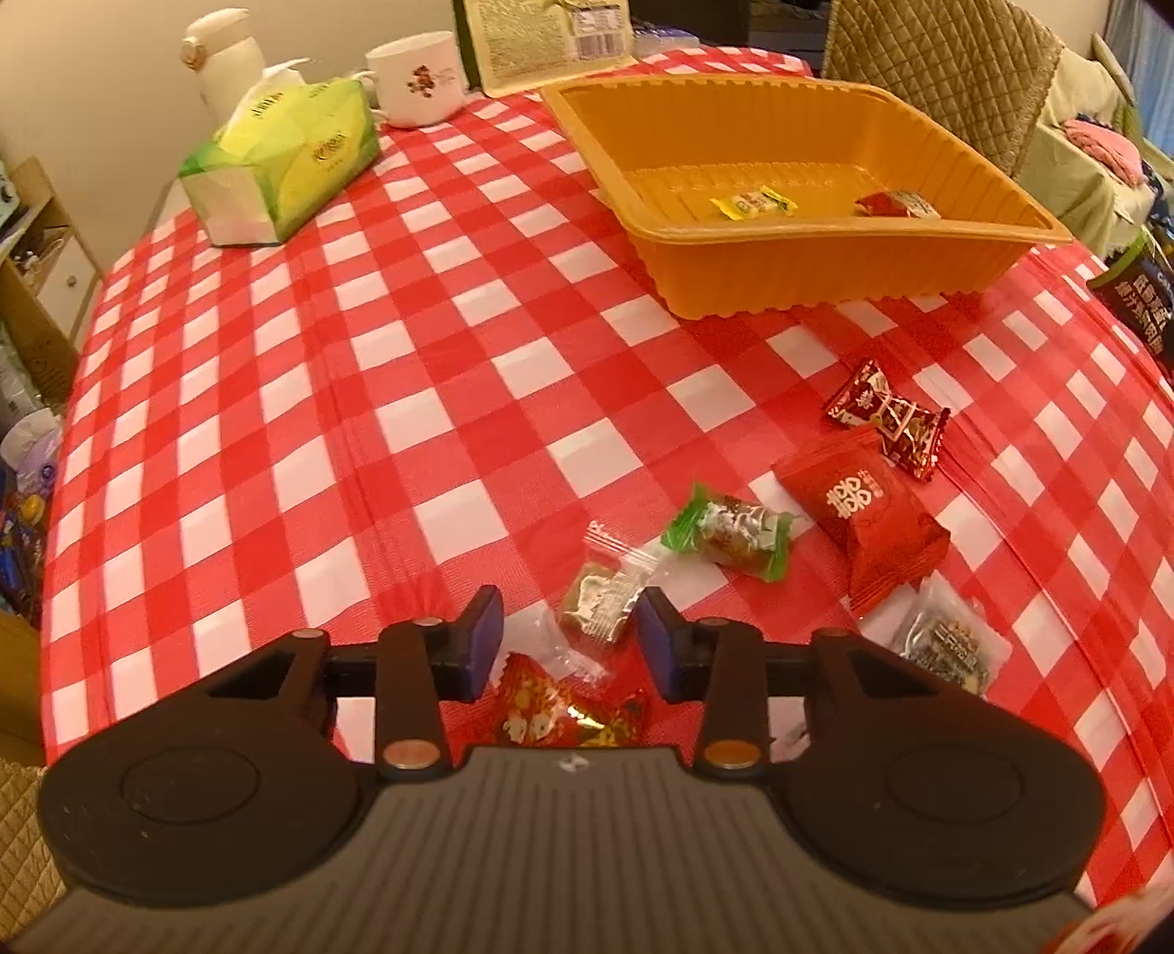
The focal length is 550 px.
the yellow candy located at (751, 201) or the red-and-white candy located at (888, 418) farther away: the yellow candy
the red packet compared to the orange tray, nearer: the orange tray
depth order the white flask vs the red pouch - farther: the white flask
width of the green-wrapped candy located at (729, 533) in scene: 23 mm
